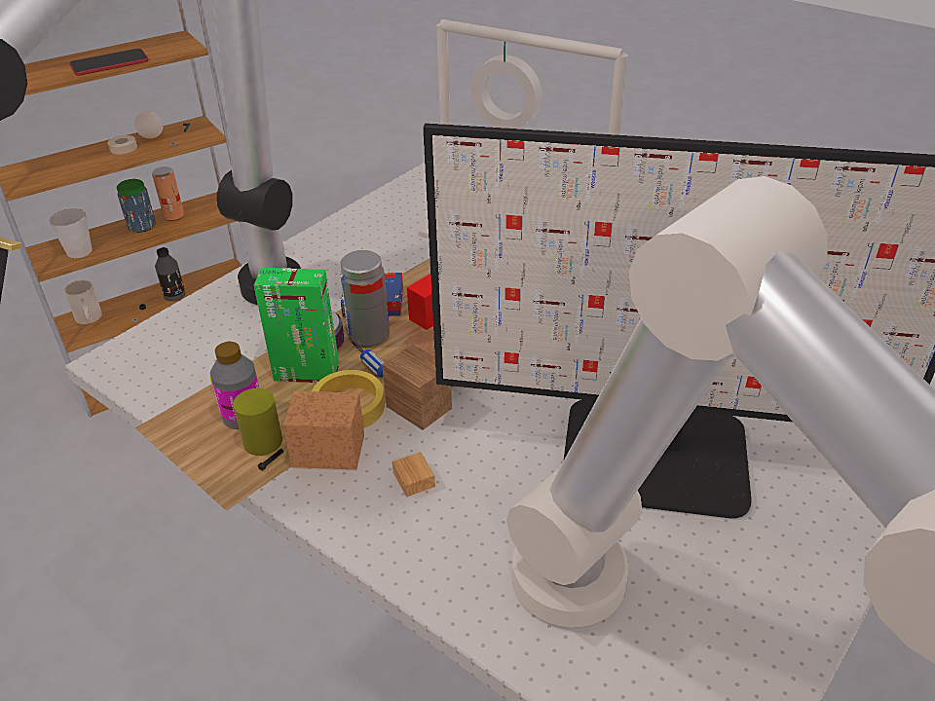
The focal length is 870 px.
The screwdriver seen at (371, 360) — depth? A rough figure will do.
About 1201 mm
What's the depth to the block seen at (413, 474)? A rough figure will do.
About 1034 mm
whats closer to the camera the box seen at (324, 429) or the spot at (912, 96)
The box seen at (324, 429)
